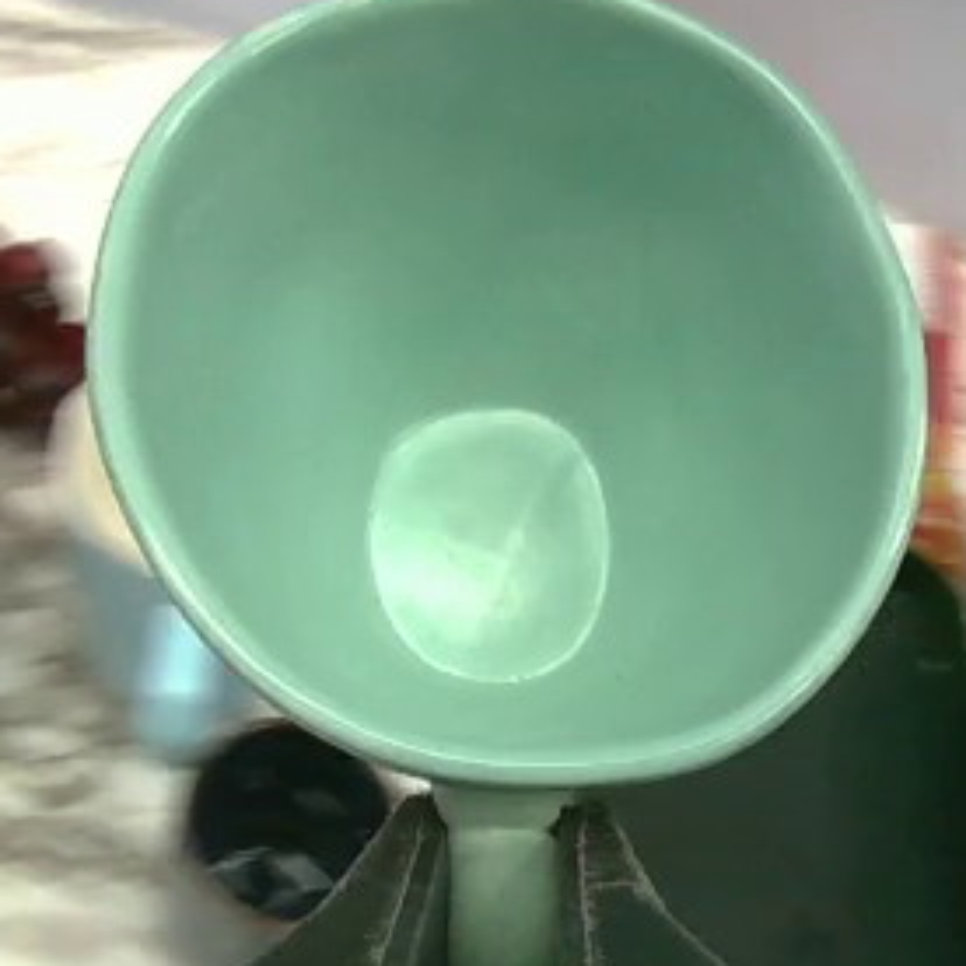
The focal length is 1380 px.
Prompt: With y growing downward, would a filter keeping objects whose y is smaller than the y of the light blue mug at (152, 663) keep the green mug at (509, 351)?
Response: yes

Prompt: Spin the picture a full turn in its own plane. Which side of the green mug at (509, 351) is the light blue mug at (152, 663) on then, left or right?
Response: left

Prompt: Suppose the green mug at (509, 351) were placed in the light blue mug at (152, 663)'s spot. Would it appear larger in the camera image than it does now?
Response: no

Prompt: Which direction should a lid resting on the light blue mug at (152, 663) be shifted in the image to cover the green mug at (509, 351) instead, left or right?
Response: right

Prompt: Counting pixel rows from the top of the image, which of the green mug at (509, 351) or the light blue mug at (152, 663) has the lower row index?
Response: the green mug

